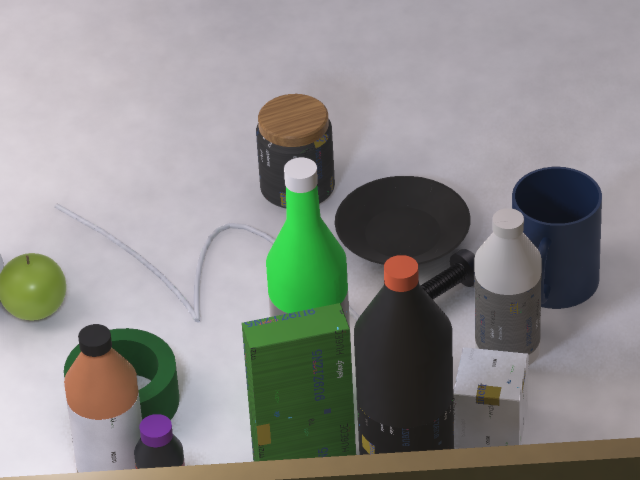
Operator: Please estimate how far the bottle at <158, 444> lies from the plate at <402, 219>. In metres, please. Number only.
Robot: 0.48
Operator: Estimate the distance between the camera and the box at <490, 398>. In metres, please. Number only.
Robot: 2.63
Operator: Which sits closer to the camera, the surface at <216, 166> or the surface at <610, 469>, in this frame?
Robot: surface at <610, 469>
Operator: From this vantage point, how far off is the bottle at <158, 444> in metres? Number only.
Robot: 2.57
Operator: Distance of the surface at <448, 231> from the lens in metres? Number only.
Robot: 2.91
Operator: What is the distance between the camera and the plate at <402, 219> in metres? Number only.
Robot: 2.93
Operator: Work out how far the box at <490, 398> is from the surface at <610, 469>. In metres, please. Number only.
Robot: 0.55
